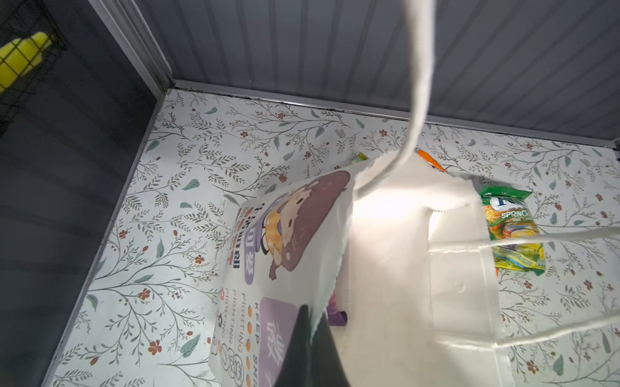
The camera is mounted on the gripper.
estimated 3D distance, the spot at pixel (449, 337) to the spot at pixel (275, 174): 35 cm.
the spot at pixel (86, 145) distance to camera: 36 cm.
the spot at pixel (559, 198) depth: 49 cm.
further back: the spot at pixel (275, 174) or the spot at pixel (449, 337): The spot at pixel (275, 174).
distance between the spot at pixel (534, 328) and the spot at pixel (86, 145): 82 cm.
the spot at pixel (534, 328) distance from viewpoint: 39 cm.
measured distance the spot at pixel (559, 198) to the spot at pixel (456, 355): 54 cm.
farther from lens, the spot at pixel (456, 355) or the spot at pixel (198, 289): The spot at pixel (198, 289).
